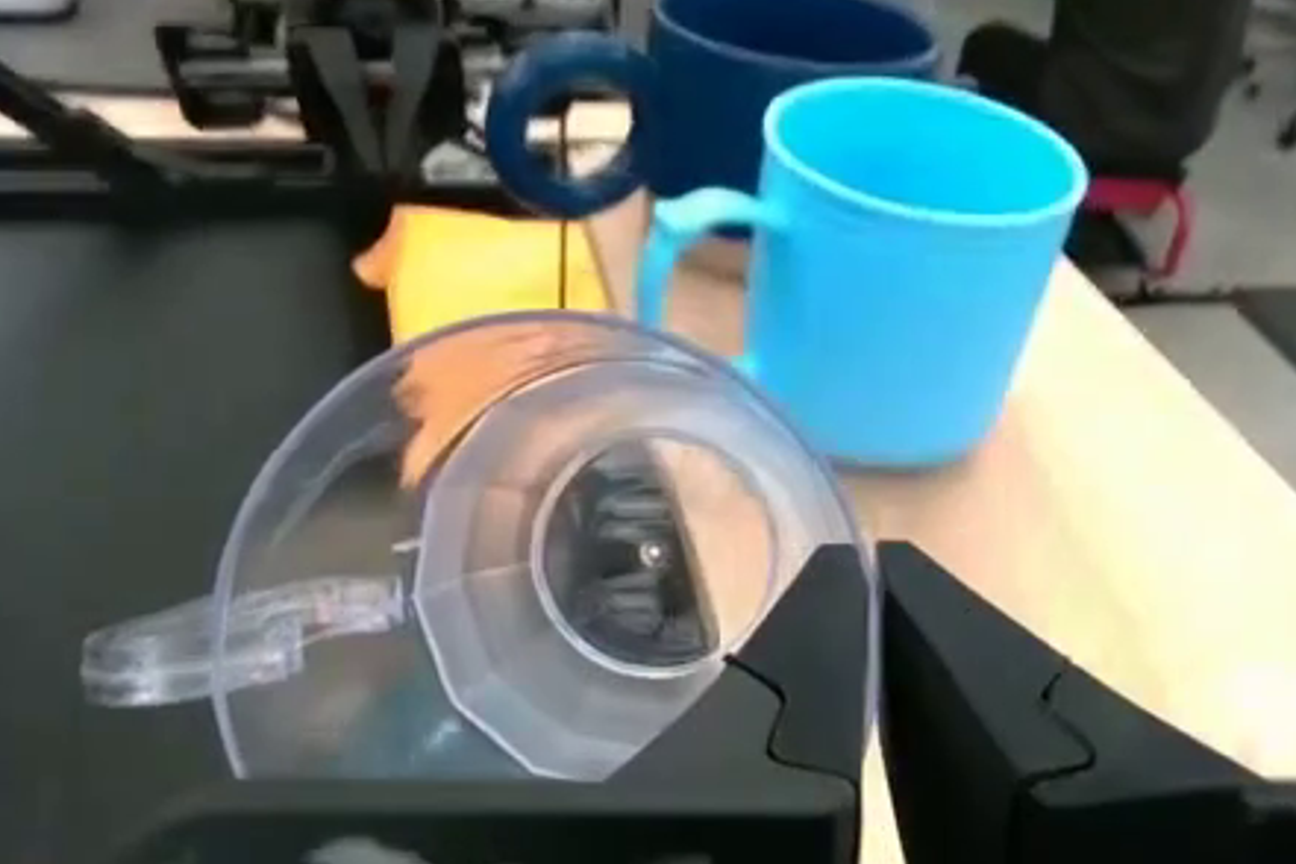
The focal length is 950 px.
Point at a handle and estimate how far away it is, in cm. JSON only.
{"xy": [580, 60], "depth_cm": 32.5}
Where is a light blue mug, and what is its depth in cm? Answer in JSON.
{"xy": [906, 213], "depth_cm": 23.5}
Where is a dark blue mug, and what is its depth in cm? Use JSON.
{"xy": [841, 42], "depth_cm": 39.2}
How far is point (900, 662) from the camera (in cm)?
8.4
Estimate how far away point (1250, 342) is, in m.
2.17
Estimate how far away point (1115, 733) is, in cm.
6.1
